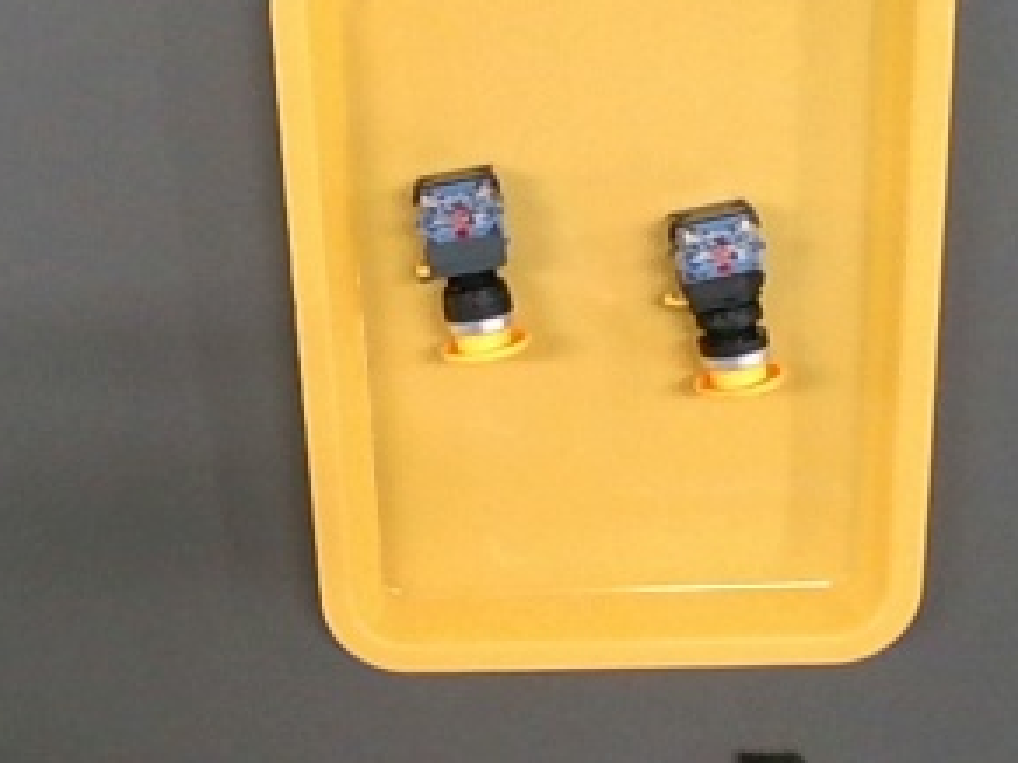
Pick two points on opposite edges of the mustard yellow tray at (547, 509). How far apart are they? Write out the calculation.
Actual size ≈ 26.4 cm
Opposite edges: (297, 285), (940, 272)
Size in the image = √((940 - 297)² + (285 - 272)²) = 643 px
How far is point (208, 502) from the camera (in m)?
0.634
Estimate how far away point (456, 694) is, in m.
0.654
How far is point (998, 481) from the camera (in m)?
0.603
